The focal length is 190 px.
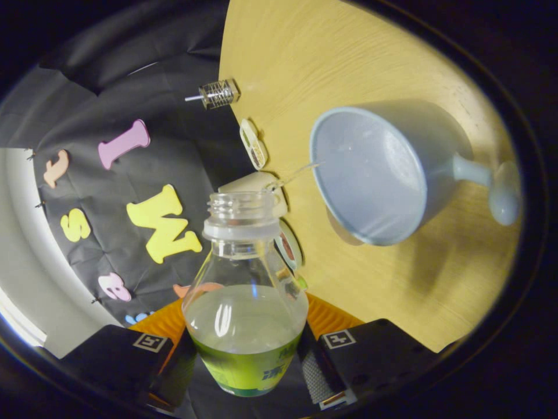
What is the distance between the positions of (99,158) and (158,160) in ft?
1.194

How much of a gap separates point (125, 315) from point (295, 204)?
1294mm

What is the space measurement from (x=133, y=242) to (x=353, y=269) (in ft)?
2.821

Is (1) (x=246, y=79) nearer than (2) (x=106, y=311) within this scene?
Yes

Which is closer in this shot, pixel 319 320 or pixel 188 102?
pixel 319 320

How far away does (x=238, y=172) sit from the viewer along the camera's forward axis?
71.1 cm

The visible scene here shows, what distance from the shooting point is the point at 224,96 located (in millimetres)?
417

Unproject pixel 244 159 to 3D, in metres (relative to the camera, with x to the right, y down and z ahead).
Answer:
(-0.128, -0.225, 0.705)

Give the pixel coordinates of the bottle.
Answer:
(244,303)

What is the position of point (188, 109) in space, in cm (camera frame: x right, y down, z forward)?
(-34.8, -48.0, 59.9)

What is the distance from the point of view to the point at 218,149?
2.204ft

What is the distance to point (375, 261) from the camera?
0.265 m

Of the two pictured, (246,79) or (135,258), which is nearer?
(246,79)

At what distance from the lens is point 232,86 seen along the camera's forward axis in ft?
1.316

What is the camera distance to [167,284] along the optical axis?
0.725 metres

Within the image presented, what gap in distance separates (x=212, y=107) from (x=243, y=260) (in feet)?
1.822

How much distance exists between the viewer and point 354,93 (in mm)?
162

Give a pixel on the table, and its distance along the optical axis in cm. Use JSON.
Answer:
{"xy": [381, 291], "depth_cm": 25.2}

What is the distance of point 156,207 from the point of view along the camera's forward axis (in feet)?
2.178
